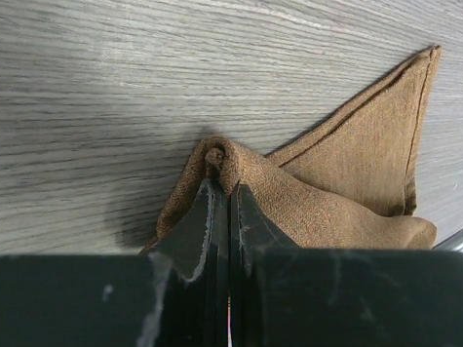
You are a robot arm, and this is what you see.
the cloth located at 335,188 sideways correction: 0.06 metres right.
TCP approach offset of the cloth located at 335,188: 0.04 metres.
